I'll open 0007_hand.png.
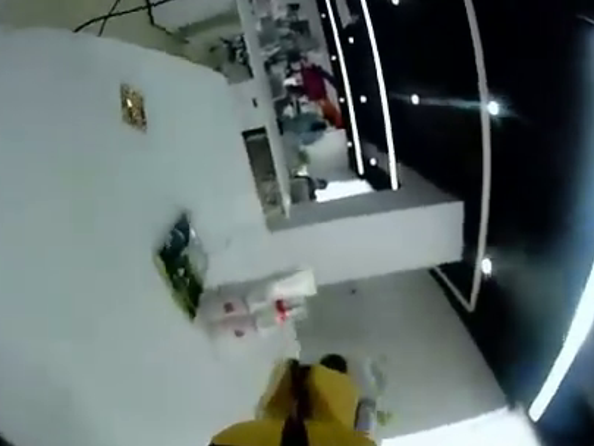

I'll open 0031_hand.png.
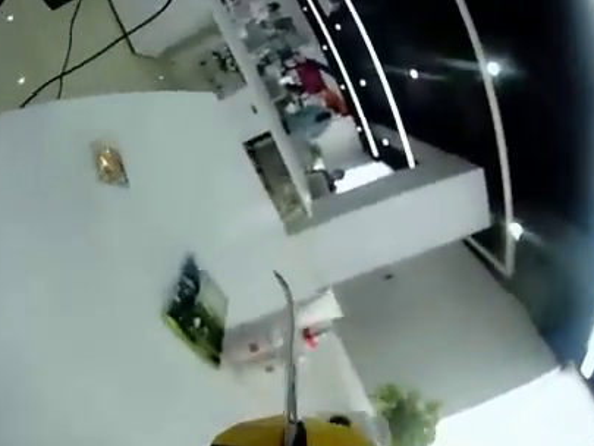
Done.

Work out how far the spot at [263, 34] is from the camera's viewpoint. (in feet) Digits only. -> 15.0
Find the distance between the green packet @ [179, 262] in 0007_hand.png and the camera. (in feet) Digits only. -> 1.4
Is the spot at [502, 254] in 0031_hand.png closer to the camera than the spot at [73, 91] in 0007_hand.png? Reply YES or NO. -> NO
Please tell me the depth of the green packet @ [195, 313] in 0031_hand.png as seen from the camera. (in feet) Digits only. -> 1.3
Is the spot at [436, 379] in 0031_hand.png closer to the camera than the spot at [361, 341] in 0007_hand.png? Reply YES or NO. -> YES
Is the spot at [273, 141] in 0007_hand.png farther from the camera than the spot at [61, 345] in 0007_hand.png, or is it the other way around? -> spot at [273, 141] in 0007_hand.png
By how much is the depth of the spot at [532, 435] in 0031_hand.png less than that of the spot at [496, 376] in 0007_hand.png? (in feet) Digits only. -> 2.8
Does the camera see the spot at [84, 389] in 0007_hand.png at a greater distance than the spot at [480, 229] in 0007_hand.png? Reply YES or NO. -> NO
